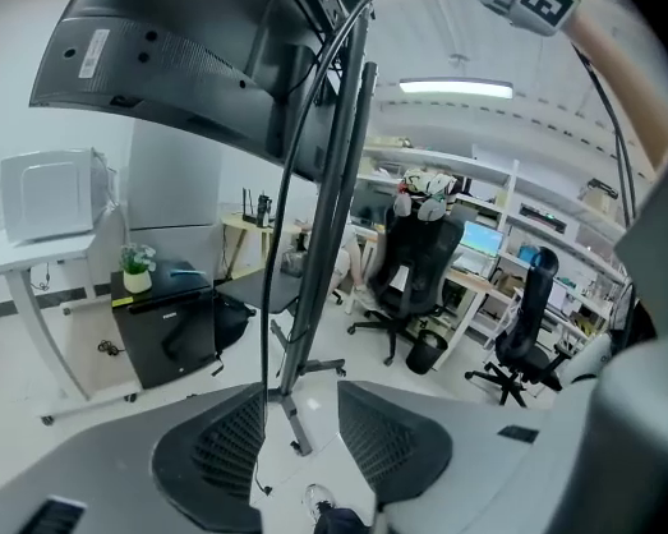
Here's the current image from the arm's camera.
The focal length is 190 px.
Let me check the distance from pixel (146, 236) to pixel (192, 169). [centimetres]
43.9 cm.
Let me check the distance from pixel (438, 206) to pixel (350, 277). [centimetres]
90.9 cm.
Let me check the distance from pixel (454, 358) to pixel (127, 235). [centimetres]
259.6 cm.
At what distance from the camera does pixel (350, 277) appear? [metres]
1.675 m.
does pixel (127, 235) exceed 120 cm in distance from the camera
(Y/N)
N.
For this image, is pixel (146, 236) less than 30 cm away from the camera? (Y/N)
N.
